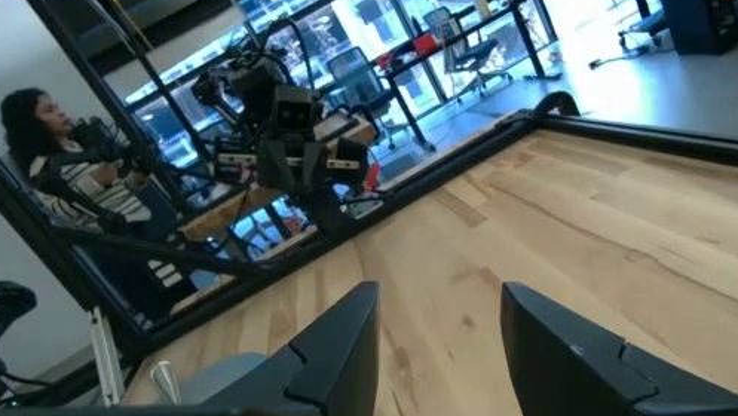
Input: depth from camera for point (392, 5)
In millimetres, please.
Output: 4306 millimetres
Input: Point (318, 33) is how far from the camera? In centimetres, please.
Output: 433.7 centimetres
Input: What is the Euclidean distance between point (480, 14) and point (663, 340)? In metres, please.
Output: 4.504 metres
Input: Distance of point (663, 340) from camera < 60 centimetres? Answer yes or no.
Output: yes
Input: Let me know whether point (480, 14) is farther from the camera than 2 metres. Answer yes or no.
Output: yes
